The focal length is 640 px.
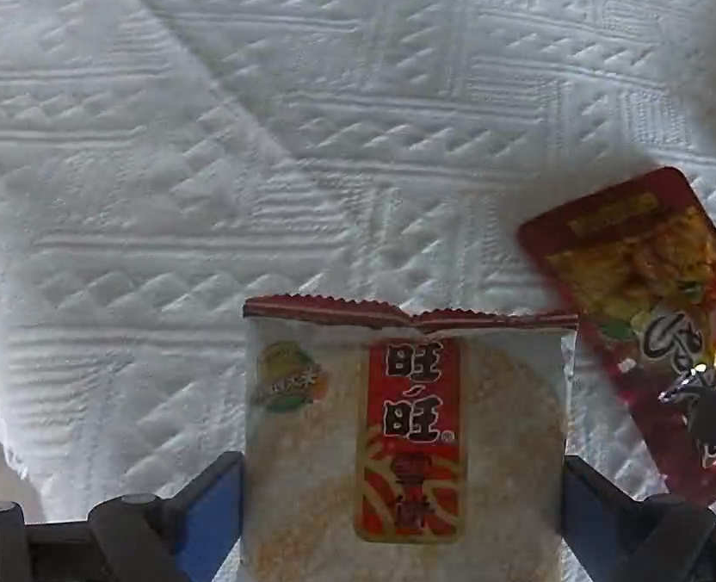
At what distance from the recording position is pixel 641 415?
0.207 meters

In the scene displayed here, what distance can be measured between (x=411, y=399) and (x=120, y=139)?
0.519ft

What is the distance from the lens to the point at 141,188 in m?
0.218

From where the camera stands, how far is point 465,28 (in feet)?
0.913

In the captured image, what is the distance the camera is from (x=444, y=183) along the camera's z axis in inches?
9.41

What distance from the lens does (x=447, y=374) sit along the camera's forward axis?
0.132m

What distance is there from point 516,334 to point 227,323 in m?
0.102

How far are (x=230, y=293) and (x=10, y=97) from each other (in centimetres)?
12.8

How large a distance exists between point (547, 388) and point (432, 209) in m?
0.115

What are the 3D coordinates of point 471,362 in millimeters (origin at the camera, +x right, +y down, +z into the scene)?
(24, 15, 132)

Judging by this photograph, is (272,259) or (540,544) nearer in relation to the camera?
(540,544)

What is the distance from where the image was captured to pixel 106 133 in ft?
0.737

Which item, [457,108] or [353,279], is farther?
[457,108]

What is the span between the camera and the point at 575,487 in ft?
0.389

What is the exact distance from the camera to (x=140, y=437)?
18.4cm

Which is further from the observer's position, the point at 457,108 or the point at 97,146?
the point at 457,108

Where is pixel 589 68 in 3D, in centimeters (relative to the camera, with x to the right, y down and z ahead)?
(11.0, -10.8, 28.3)
